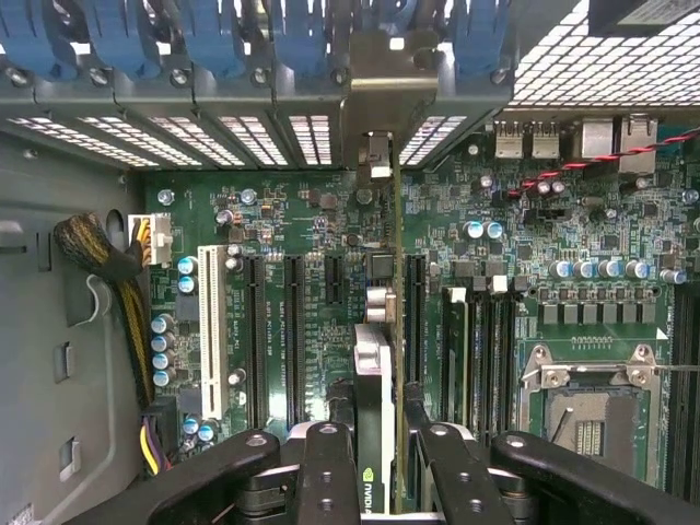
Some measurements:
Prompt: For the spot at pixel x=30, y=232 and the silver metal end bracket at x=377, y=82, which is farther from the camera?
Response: Probably the spot at pixel x=30, y=232.

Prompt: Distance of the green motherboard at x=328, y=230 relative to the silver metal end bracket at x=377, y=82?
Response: Best guess: 0.121 m.

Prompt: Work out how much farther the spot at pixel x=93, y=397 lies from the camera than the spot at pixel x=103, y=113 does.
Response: It's 0.065 m deeper.

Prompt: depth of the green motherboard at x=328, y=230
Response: It's 0.220 m away.

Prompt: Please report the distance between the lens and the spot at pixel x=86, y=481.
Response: Roughly 0.176 m.

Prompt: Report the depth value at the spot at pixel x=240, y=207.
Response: Close to 0.219 m.

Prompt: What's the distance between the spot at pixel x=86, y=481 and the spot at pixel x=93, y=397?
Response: ~0.034 m

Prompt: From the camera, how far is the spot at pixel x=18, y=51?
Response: Close to 0.096 m.

